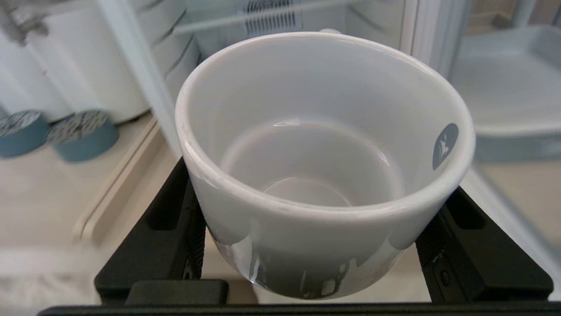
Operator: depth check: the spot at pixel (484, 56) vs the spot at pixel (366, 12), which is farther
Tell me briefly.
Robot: The spot at pixel (484, 56) lies farther out.
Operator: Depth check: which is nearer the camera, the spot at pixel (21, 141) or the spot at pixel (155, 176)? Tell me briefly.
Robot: The spot at pixel (155, 176), I think.
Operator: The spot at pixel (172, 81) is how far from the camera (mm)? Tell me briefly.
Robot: Roughly 400 millimetres from the viewpoint.
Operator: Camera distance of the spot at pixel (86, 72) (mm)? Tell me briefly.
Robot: Depth: 552 millimetres.
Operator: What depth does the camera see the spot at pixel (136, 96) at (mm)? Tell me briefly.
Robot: The camera is 618 millimetres from the spot at pixel (136, 96).
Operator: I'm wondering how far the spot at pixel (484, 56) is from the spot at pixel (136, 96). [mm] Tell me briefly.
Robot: Straight line: 760 millimetres.
